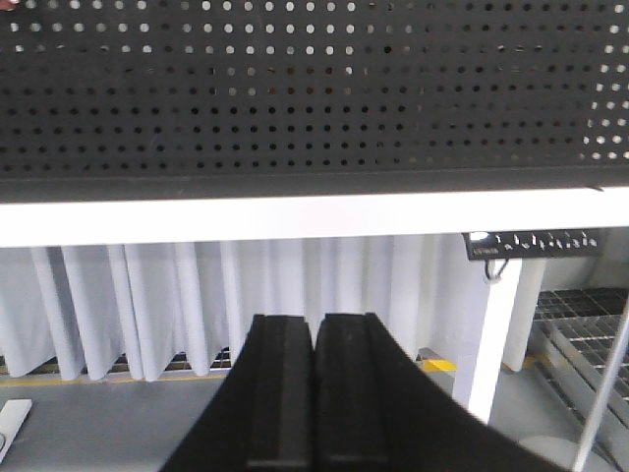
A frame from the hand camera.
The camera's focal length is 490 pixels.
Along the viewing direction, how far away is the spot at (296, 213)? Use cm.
~44.9 cm
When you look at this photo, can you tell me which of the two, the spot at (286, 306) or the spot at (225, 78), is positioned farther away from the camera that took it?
The spot at (286, 306)
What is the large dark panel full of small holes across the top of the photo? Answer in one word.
Pegboard
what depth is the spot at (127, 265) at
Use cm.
~123.3 cm
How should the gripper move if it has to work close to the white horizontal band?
Approach it slowly and keep the fingers from bumping into it.
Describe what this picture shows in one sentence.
A black gripper points toward a white horizontal band, with a dark perforated panel above it and pale ridged material and a grey floor below.
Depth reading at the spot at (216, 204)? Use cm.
~44.6 cm
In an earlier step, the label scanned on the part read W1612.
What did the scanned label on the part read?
W1612
